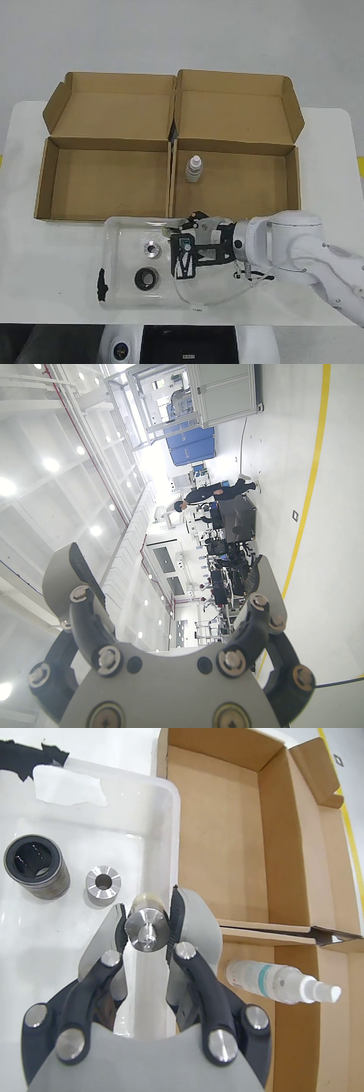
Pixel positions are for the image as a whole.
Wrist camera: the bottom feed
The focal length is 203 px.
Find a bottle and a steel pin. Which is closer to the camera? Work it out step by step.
Bottle: at (273, 979), depth ~ 21.5 cm
Steel pin: at (145, 935), depth ~ 10.6 cm
Depths: 10.6 < 21.5
Answer: steel pin
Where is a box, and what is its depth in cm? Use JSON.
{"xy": [316, 1049], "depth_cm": 24.6}
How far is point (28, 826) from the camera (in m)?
0.261
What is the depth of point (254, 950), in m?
0.318
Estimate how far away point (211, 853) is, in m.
0.327
